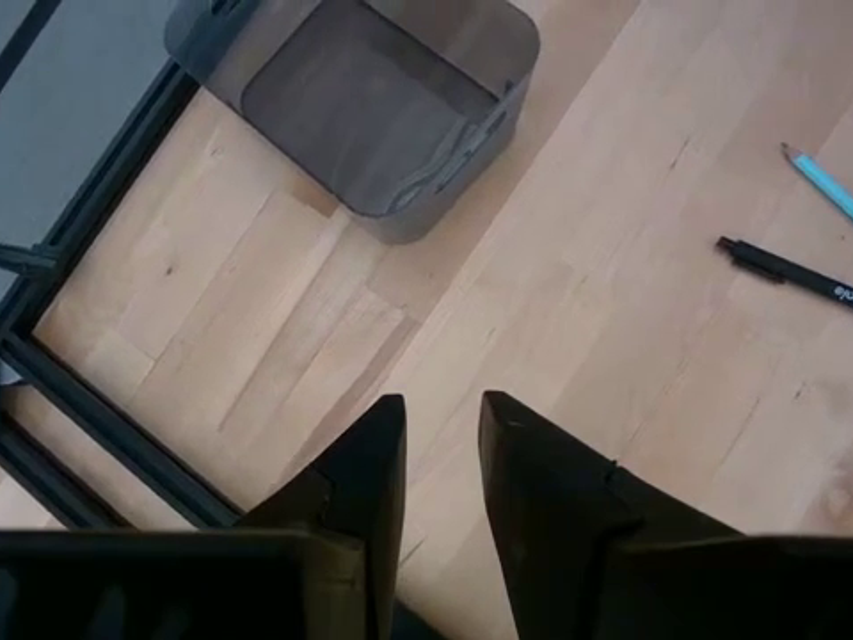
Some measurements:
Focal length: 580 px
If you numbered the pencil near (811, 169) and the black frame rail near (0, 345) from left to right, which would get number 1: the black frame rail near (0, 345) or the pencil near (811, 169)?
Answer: the black frame rail
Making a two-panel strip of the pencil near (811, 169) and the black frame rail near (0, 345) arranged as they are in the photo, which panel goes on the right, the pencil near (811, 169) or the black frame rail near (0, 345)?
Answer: the pencil
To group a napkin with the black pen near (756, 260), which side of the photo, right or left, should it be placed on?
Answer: right
